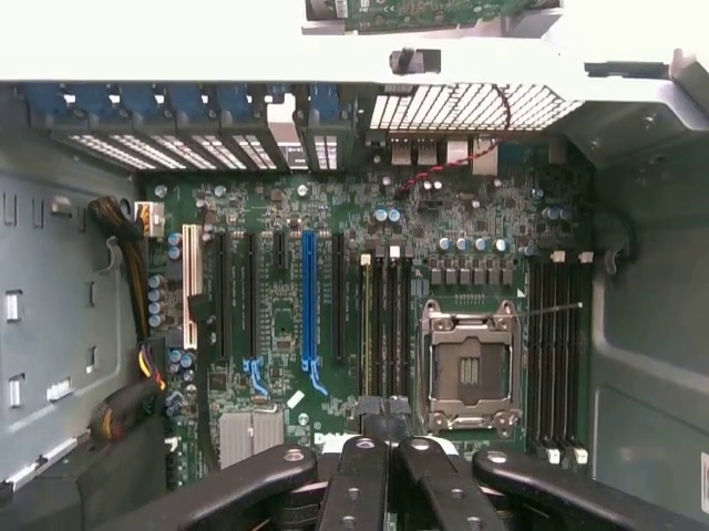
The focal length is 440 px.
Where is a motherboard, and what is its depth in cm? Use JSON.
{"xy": [358, 295], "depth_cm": 31.6}
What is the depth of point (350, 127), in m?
0.205
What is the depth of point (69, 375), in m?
0.232
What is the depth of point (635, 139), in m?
0.224
